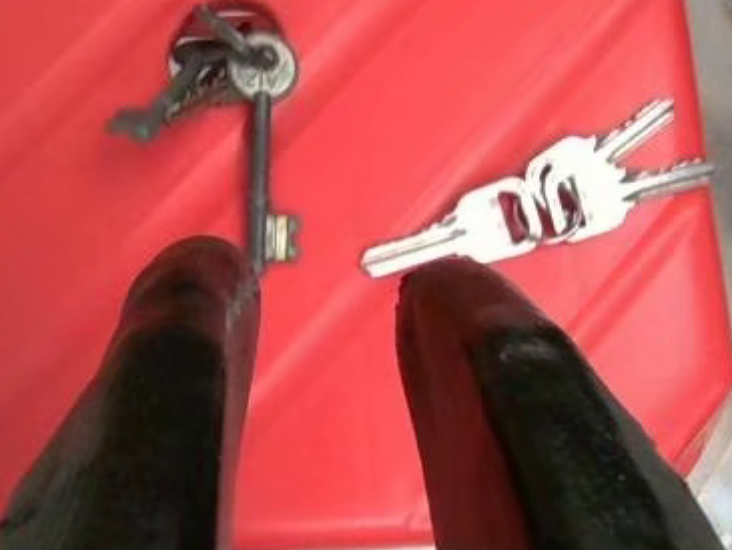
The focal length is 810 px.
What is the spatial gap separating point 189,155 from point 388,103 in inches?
2.15

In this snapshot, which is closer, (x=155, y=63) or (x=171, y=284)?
(x=171, y=284)

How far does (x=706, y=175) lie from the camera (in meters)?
0.226

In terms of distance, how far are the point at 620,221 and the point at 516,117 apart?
0.039m

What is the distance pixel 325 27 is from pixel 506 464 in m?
0.174

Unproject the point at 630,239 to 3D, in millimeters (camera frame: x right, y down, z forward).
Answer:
(68, -10, 219)

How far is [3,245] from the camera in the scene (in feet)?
0.656

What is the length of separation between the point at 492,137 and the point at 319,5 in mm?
59

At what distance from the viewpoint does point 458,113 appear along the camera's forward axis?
0.217 meters

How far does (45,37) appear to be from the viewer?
0.679 feet

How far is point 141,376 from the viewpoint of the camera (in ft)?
0.208

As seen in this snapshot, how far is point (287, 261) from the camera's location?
8.13 inches

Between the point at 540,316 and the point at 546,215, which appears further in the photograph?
the point at 546,215

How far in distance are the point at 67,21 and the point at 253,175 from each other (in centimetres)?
6.8

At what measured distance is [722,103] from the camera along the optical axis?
0.714 m

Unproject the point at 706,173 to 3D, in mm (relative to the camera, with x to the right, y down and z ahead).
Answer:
(91, -28, 226)

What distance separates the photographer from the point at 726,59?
720 millimetres

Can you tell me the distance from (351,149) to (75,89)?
75 mm

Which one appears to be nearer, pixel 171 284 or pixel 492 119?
pixel 171 284

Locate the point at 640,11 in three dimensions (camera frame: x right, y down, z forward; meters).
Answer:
(0.075, -0.073, 0.227)

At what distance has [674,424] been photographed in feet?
0.708
